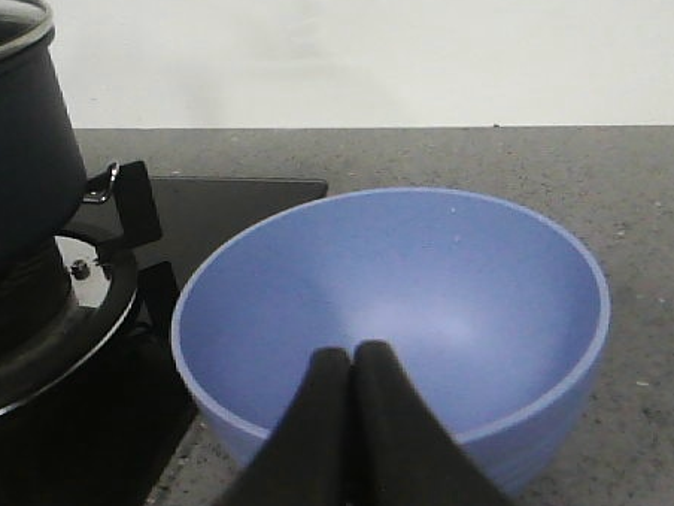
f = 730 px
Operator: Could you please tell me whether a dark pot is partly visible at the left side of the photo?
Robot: Yes, it is.
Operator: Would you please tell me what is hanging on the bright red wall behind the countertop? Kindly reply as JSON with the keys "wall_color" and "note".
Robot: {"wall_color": "white", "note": "The wall behind the countertop is white, not bright red, and nothing can be seen hanging on it."}
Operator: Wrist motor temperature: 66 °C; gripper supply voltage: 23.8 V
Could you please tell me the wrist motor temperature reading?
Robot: The wrist motor temperature is 66 °C.
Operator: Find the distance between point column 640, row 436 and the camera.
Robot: 0.281 m.
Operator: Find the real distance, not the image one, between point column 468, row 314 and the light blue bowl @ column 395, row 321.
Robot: 0.031 m.
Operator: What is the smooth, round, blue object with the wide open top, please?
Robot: A bowl.
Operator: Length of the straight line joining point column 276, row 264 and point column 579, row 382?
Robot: 0.137 m.
